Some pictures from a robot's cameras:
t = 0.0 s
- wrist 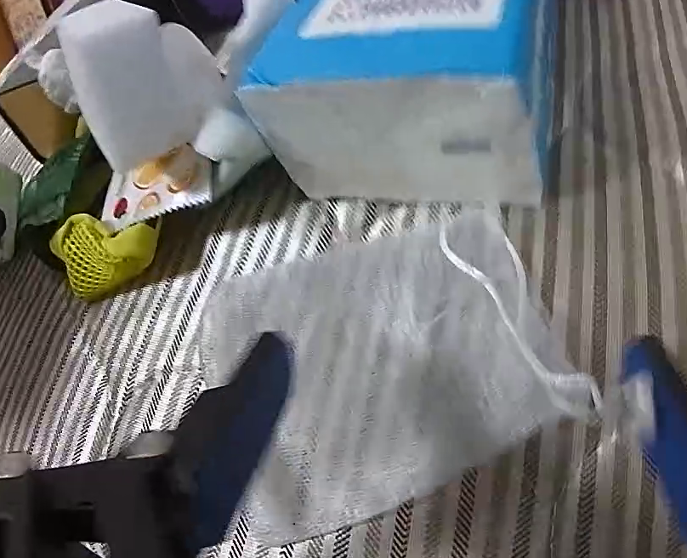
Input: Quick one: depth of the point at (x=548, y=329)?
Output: 144 millimeters, roughly.
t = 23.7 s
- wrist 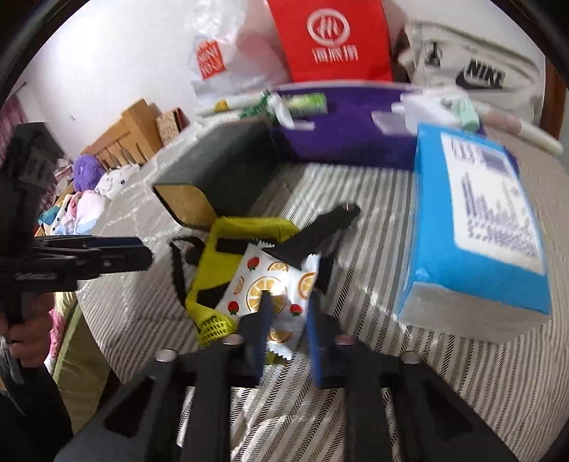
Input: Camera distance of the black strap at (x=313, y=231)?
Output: Its depth is about 154 millimeters.
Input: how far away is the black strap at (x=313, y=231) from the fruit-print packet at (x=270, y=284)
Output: Roughly 49 millimeters.
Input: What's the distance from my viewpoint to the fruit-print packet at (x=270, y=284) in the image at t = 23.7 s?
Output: The camera is 132 millimeters from the fruit-print packet at (x=270, y=284) in the image at t = 23.7 s.
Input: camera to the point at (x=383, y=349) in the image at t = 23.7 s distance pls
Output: Somewhere near 110 millimeters.
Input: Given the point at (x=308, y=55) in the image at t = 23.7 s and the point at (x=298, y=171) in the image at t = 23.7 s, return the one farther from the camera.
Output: It's the point at (x=308, y=55) in the image at t = 23.7 s.
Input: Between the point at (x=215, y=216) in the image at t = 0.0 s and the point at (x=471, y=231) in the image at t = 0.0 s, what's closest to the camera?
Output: The point at (x=471, y=231) in the image at t = 0.0 s is closer.
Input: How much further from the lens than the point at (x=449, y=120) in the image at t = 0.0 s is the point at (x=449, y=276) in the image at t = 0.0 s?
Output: Around 26 millimeters deeper.
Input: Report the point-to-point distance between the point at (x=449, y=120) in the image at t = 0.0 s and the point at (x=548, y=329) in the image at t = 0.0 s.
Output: They're about 67 millimeters apart.
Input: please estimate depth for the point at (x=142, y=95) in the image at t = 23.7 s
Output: It's roughly 664 millimeters from the lens.
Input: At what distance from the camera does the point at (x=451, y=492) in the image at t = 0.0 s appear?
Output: Its depth is about 133 millimeters.
